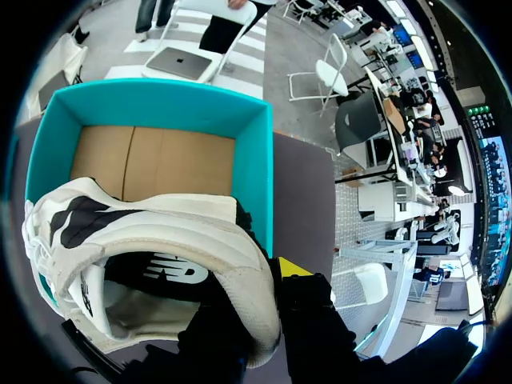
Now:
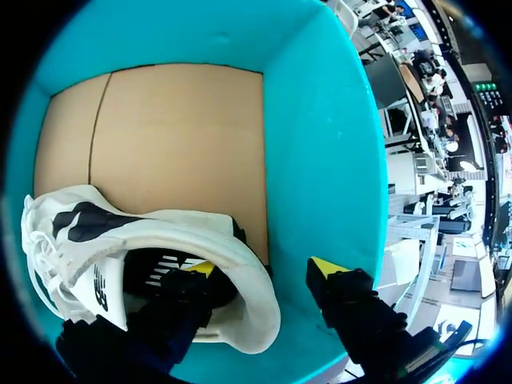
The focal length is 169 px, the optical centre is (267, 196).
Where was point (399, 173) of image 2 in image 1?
[378, 201]
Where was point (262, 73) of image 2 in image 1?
[235, 139]
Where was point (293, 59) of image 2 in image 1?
[248, 138]
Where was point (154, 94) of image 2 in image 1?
[166, 150]
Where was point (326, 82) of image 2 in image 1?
[257, 163]
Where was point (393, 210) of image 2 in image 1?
[372, 236]
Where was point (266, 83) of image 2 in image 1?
[236, 147]
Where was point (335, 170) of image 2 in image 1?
[254, 212]
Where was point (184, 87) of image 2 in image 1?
[184, 148]
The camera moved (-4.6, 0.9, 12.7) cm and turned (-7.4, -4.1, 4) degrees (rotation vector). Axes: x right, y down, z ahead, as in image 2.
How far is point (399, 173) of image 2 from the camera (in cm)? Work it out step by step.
In image 1: (378, 201)
Lens distortion: too large to triangulate
Estimated depth ≈ 141.5 cm
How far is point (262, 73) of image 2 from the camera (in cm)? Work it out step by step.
In image 1: (235, 139)
Lens distortion: too large to triangulate
Estimated depth ≈ 18.4 cm
